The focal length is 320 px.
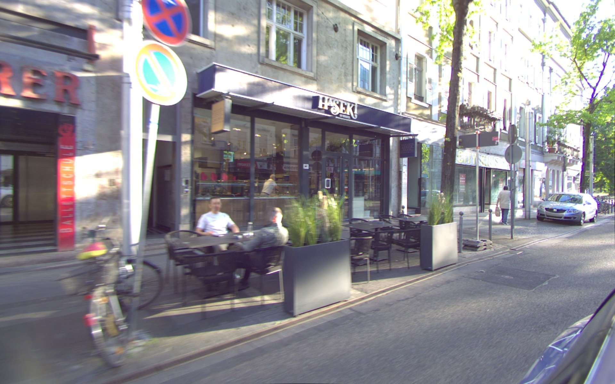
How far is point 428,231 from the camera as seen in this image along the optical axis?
5986 mm

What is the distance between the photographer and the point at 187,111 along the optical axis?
26.3ft

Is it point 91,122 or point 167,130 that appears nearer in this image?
point 91,122

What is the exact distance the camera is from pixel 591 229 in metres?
12.7

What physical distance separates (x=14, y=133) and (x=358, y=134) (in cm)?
1126

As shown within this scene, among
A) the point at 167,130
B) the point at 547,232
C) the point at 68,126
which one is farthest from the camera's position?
the point at 547,232

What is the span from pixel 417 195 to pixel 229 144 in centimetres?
999

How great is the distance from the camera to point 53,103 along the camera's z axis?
632 centimetres

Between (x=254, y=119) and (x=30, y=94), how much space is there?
200 inches

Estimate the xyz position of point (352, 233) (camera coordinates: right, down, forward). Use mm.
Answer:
(1127, 983, 7252)

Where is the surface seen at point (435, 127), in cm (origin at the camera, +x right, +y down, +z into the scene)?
(645, -284, 1549)

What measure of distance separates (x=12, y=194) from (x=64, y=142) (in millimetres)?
6030

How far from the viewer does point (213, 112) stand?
7.77m

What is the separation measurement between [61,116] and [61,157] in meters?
0.80

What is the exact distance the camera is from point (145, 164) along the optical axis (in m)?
11.1

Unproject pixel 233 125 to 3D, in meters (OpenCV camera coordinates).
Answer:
(-2.19, -1.87, 9.86)

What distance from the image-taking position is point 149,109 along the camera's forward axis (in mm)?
7570

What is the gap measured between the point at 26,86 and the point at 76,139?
119cm

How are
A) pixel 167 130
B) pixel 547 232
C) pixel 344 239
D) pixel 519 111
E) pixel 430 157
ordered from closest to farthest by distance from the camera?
pixel 167 130 < pixel 344 239 < pixel 547 232 < pixel 430 157 < pixel 519 111

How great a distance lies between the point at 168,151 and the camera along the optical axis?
9118 mm

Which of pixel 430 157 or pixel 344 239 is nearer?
pixel 344 239

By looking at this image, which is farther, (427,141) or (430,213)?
(427,141)

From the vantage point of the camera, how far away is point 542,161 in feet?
87.6
